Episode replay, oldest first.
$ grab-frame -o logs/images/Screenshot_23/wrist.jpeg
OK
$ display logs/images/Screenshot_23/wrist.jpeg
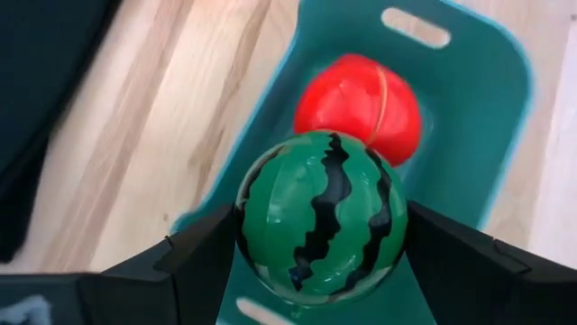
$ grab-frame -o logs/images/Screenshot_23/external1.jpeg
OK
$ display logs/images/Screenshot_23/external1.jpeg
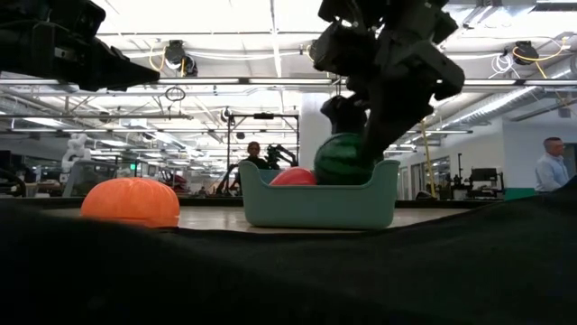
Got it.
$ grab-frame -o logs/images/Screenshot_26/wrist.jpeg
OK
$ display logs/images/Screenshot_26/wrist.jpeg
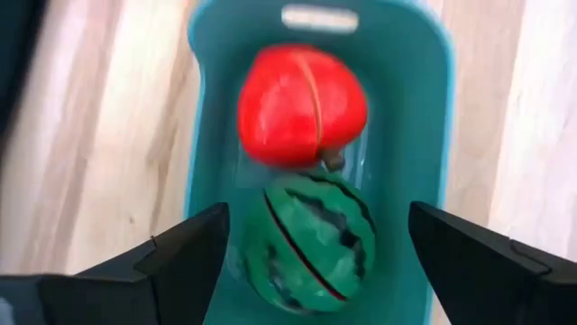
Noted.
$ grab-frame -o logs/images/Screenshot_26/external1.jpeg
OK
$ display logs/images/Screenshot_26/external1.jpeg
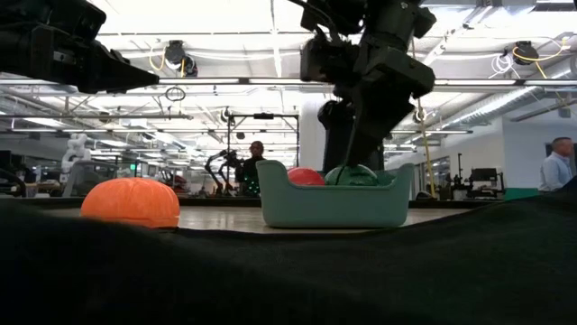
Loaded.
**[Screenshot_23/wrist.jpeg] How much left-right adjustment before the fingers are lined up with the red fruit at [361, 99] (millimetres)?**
right by 19

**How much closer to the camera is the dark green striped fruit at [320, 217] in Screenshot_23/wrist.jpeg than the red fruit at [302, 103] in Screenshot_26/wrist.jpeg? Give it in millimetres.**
36

